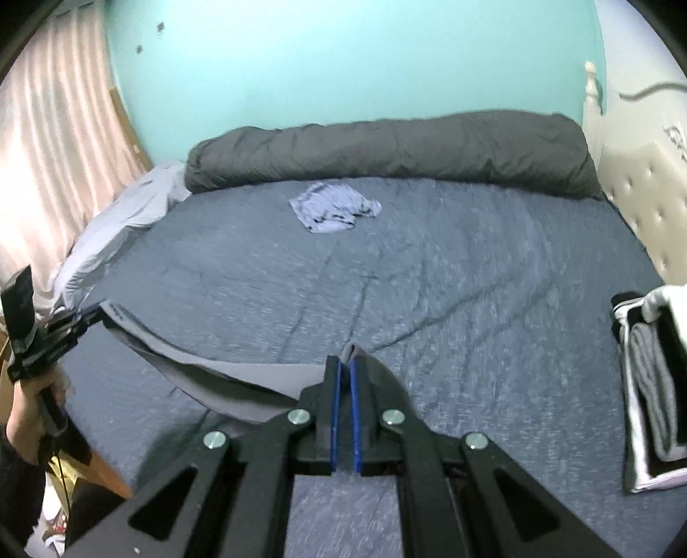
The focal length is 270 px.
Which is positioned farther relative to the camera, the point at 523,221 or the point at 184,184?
the point at 184,184

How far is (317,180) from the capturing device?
910 mm

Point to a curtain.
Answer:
(51,127)

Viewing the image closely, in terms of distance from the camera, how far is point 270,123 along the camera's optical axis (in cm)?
110.7

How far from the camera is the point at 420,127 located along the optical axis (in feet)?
2.51

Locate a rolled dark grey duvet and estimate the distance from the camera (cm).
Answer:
[389,149], 79.8 cm

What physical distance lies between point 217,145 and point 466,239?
3.554 ft

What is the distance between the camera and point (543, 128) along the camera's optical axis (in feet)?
1.86

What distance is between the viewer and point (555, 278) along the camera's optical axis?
41.2 centimetres

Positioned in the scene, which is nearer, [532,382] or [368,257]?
[532,382]

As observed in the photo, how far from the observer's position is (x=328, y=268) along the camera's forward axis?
0.58 m

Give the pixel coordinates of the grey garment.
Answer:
[240,380]

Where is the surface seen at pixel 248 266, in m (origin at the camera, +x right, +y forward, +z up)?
(-0.234, 0.631, 0.033)

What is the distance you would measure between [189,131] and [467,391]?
1.75m

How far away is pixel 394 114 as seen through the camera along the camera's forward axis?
0.93m

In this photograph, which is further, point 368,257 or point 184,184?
point 184,184

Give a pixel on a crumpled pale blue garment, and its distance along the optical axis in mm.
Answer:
(336, 210), 719 mm

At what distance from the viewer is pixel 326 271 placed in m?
0.57

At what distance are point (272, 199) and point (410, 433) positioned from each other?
88.9 centimetres

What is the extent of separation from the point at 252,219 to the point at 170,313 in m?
0.38

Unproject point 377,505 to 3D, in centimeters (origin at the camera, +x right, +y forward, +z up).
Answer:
(4.2, 24.4, -28.0)
